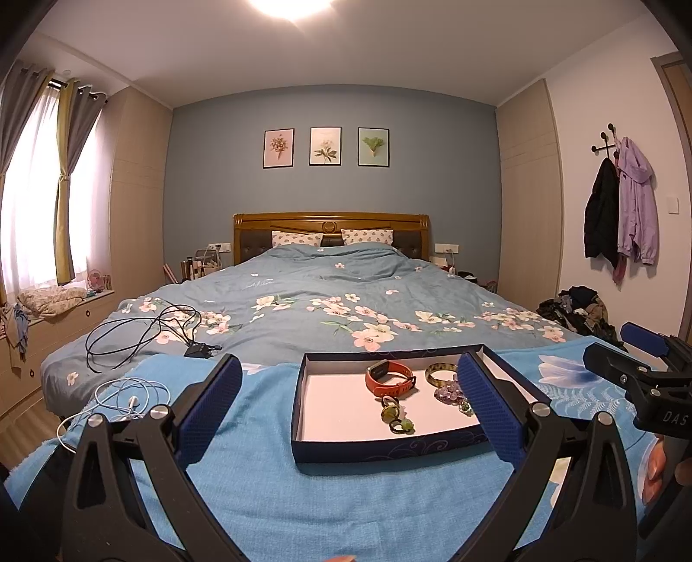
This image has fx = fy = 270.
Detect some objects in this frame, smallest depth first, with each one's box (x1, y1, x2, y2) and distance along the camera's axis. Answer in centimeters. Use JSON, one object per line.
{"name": "dark blue box lid", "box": [291, 344, 551, 463], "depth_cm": 21.1}
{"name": "green bead keychain", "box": [381, 396, 414, 434], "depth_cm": 27.5}
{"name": "red smart band", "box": [365, 360, 416, 398], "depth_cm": 35.6}
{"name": "patterned pillow", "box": [272, 231, 323, 248], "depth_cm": 222.3}
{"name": "patterned pillow", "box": [341, 229, 393, 246], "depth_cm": 223.4}
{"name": "framed flower picture", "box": [263, 128, 294, 169], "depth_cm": 226.6}
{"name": "framed flower picture", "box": [309, 127, 341, 166], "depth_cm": 226.8}
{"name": "framed flower picture", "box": [358, 128, 389, 167], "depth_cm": 228.6}

